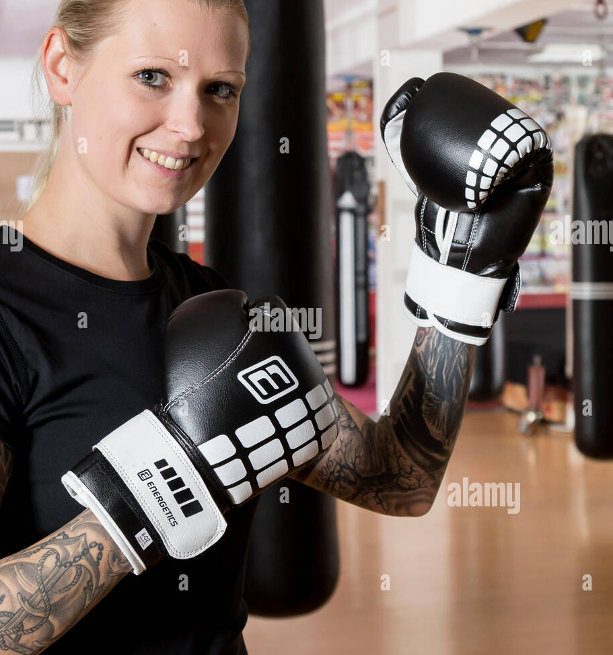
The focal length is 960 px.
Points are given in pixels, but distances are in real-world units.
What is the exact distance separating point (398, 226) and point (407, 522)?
2.12 m

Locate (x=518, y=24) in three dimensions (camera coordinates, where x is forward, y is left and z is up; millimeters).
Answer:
(5191, -1132, 1618)

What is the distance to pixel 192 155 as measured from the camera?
0.97 metres

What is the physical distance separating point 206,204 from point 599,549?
8.58 feet

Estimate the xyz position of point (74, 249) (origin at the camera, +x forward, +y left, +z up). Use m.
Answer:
(1.01, 0.25, 0.08)

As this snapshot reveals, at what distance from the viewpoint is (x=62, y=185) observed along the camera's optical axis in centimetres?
103

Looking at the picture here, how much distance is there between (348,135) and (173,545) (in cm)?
672

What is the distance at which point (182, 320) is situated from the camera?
0.95 metres

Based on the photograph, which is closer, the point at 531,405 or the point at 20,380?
the point at 20,380

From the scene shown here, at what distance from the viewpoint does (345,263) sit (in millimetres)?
7179

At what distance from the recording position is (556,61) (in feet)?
26.4

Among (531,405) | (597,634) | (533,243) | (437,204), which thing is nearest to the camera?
(437,204)

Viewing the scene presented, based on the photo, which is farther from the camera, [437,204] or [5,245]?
[437,204]

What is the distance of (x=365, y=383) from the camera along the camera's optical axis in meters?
7.48

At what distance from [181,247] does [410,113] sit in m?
1.31

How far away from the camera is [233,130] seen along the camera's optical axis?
1.04 meters

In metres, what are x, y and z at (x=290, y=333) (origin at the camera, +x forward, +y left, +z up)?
(0.97, 0.02, -0.01)

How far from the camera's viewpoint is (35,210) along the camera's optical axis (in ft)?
3.41

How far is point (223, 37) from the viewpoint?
0.97 m

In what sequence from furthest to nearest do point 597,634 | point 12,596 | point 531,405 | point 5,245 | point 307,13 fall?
1. point 531,405
2. point 597,634
3. point 307,13
4. point 5,245
5. point 12,596

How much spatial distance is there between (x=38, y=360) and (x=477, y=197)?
0.54 m

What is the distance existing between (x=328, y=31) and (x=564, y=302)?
2986 millimetres

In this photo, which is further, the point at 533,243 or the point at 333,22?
the point at 533,243
